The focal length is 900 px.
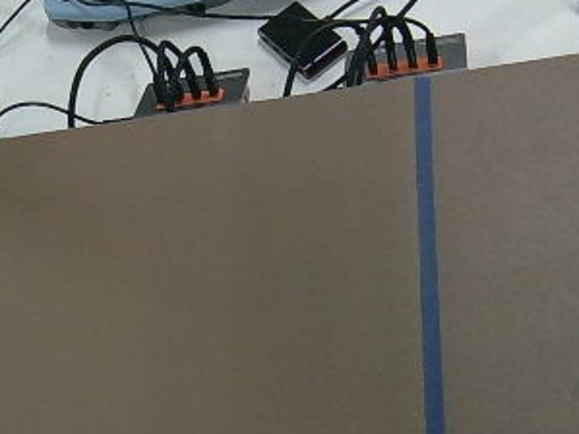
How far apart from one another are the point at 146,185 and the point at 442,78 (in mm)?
206

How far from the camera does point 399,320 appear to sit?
51.5cm

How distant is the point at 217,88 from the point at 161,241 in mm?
193

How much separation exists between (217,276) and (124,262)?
0.219 feet

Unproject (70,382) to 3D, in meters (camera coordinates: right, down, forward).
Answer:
(-0.135, 0.103, 0.541)

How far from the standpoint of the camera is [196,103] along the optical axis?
732mm

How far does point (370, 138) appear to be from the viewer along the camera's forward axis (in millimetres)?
586

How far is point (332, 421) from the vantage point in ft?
1.612

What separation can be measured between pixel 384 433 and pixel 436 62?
0.320 m

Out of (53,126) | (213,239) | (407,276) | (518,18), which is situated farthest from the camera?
(53,126)

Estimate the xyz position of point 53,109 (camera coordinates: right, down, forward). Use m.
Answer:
(-0.216, -0.099, 0.812)

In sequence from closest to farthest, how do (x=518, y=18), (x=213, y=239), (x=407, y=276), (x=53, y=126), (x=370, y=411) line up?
(x=370, y=411) < (x=407, y=276) < (x=213, y=239) < (x=518, y=18) < (x=53, y=126)

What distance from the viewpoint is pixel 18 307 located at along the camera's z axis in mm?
579

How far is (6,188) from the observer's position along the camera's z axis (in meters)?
0.635

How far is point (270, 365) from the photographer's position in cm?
51.7

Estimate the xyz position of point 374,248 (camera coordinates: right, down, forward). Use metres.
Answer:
(0.050, 0.019, 0.543)

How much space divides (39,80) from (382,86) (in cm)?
37.9

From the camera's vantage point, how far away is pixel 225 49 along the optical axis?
2.614 feet

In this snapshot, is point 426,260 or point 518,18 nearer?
point 426,260

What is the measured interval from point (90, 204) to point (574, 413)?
1.098 feet

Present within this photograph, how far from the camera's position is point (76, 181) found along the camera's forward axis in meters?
0.624

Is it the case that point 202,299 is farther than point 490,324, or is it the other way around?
point 202,299
